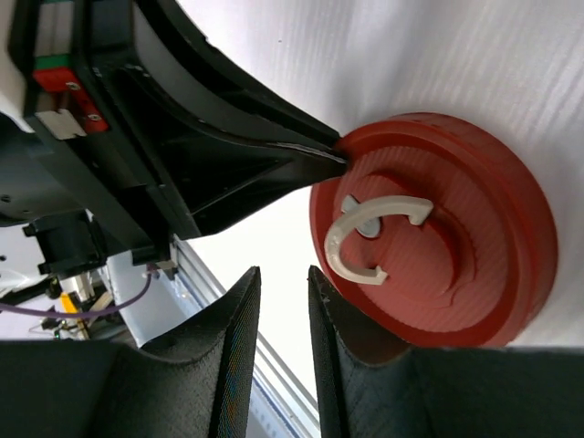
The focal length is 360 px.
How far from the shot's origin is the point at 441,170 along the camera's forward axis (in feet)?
0.46

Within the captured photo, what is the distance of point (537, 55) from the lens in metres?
0.12

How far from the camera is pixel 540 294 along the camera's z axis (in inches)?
5.07

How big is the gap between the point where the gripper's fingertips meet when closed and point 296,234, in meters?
0.10

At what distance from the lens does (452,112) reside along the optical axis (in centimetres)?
14.1

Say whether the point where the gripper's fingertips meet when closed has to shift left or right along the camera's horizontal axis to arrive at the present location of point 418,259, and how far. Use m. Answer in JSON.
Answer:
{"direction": "right", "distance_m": 0.060}

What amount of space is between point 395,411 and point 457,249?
0.12 metres

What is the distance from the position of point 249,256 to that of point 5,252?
0.948ft

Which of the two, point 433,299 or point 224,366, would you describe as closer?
point 224,366

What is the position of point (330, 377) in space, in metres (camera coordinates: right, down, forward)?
(0.008, 0.033, 0.076)

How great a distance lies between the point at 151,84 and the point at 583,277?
5.95 inches

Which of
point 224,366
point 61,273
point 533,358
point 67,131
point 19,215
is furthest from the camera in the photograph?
point 61,273

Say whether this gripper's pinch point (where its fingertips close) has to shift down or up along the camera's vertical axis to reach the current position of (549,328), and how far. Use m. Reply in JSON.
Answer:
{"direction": "down", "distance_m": 0.022}

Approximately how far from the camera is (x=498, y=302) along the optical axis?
138mm

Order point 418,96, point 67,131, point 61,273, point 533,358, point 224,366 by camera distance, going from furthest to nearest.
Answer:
point 61,273 > point 418,96 > point 67,131 > point 224,366 > point 533,358

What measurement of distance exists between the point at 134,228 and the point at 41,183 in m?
0.03

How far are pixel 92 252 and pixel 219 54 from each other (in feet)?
1.33

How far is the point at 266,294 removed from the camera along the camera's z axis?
312mm

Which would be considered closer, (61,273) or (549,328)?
(549,328)

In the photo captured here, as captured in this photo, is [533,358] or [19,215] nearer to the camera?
[533,358]

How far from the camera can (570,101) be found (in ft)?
0.37

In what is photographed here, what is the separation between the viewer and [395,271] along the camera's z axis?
172 mm

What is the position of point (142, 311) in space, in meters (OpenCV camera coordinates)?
(-0.311, 0.187, 0.743)

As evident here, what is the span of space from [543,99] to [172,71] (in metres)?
0.12

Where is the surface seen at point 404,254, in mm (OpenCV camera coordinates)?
(52, 15, 164)

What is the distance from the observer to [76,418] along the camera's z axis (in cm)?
3.0

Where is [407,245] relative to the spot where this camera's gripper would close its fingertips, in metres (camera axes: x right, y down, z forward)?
(0.056, -0.010, 0.012)
